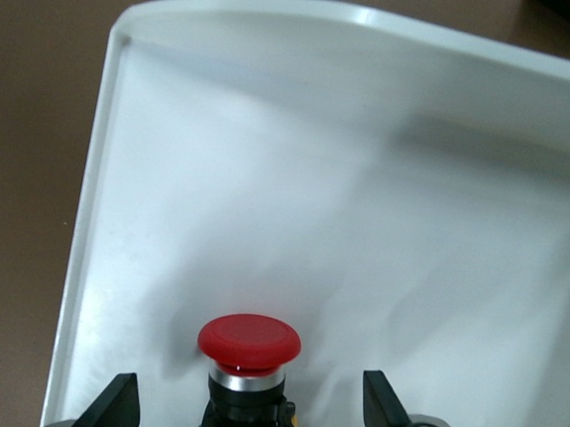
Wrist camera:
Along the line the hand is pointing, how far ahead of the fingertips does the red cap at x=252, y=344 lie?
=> 0.7in
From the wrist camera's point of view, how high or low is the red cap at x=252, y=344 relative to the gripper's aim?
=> 0.3in up
